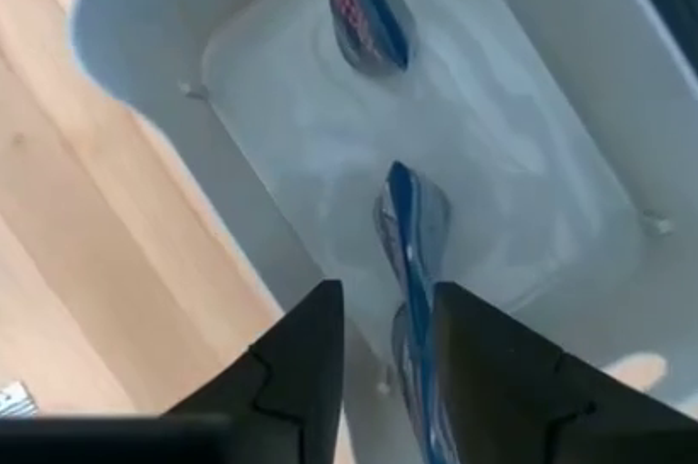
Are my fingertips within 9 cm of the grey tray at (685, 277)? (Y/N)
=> N
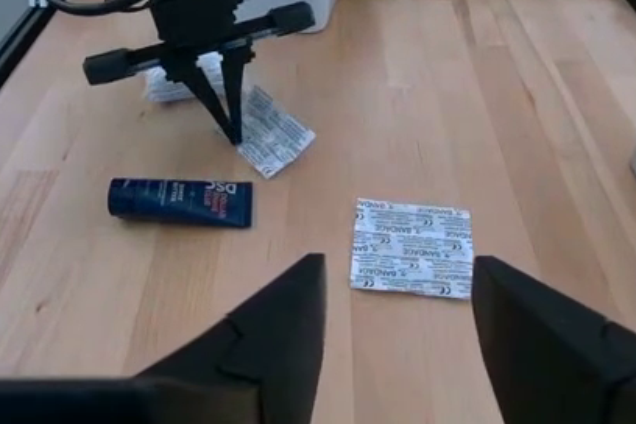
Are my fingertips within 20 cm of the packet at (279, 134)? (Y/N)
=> N
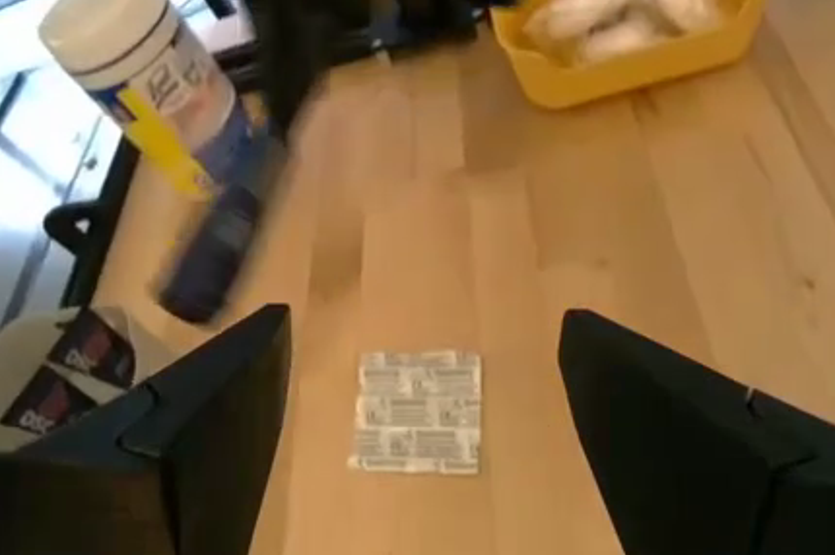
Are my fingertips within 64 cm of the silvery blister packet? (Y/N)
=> Y
